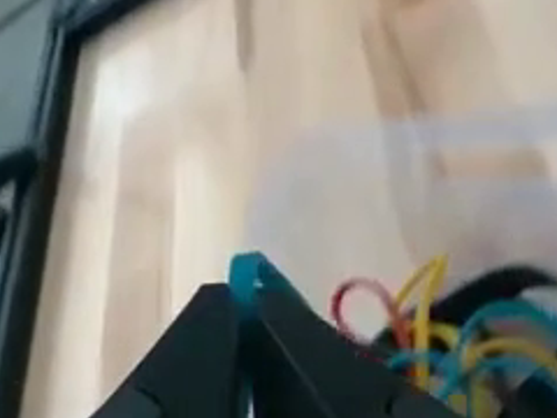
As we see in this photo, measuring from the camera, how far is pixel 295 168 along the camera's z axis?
0.364m

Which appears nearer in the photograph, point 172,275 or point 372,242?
point 372,242

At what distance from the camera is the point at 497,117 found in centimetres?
31.7

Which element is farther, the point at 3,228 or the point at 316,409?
the point at 3,228

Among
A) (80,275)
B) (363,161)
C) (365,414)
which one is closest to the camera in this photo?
(365,414)

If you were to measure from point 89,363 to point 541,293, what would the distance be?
228 millimetres

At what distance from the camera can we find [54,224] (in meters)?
0.452

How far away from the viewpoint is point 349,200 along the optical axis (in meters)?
0.335

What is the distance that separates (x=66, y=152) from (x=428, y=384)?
1.134 ft

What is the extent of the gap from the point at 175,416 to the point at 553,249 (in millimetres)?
230

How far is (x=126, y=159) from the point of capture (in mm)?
447

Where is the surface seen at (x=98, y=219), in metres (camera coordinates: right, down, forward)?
(-0.105, 0.006, 0.430)

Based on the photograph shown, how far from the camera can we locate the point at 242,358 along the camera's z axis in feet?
0.291

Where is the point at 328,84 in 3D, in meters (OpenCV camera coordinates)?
(0.024, -0.063, 0.384)

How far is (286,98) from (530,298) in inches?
7.96

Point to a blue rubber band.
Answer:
(244, 265)

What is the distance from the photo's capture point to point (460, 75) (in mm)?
341

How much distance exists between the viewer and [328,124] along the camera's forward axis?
14.50 inches
